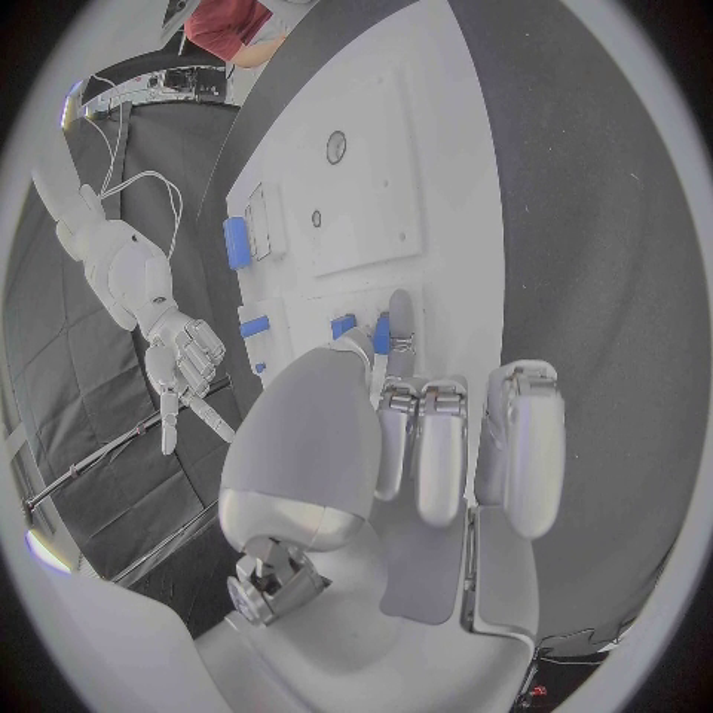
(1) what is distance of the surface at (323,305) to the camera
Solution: It's about 7.4 in away.
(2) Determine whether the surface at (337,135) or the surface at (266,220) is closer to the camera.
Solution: That's the surface at (337,135).
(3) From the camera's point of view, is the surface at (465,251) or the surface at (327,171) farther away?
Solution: The surface at (327,171) is further.
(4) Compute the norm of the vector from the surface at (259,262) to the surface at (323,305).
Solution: About 5.9 in apart.
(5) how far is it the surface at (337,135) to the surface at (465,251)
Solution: They're about 5.0 in apart.
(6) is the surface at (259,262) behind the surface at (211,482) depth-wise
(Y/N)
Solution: N
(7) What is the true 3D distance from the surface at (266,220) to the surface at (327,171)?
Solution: Straight line: 3.7 in.
